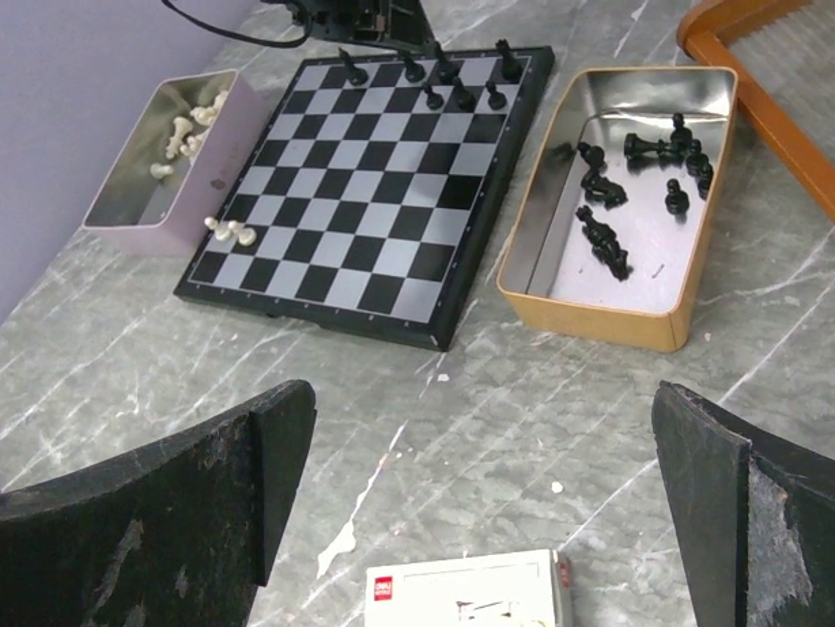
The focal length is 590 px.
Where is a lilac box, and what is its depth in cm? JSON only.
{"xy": [143, 203], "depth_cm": 61.8}
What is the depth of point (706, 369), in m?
0.358
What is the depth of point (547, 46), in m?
0.507
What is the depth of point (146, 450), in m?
0.097
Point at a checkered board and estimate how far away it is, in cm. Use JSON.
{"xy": [367, 193], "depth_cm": 49.7}
